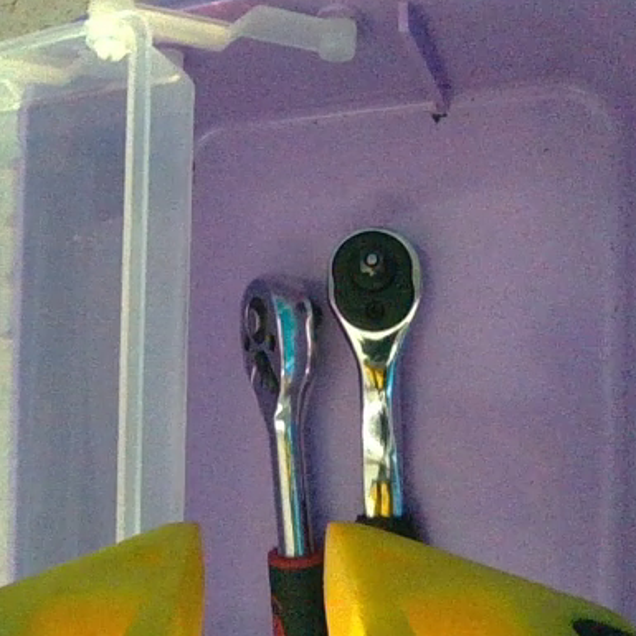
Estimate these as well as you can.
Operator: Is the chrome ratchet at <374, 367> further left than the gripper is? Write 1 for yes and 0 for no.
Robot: 0
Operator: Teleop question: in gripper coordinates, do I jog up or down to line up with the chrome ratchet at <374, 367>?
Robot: You'd move down.
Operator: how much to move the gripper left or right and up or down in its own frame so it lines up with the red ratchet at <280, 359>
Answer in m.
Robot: It's 0.006 meters right and 0.023 meters down in the gripper's frame.
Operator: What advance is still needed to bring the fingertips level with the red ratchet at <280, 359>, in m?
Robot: Close to 0.095 meters.
